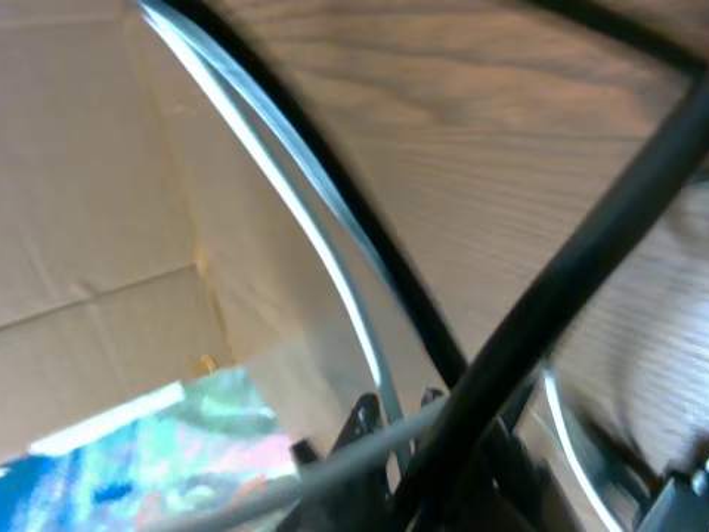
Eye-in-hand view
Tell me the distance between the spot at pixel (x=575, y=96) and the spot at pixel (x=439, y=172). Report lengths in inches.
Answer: Roughly 2.7in
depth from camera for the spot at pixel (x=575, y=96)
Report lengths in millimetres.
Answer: Roughly 123mm
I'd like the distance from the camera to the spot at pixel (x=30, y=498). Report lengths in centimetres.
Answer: Roughly 84.1cm
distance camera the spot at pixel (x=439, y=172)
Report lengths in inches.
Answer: Roughly 7.3in
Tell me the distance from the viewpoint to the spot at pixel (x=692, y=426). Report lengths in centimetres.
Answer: Roughly 12.3cm
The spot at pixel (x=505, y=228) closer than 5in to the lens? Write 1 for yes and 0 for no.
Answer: 0
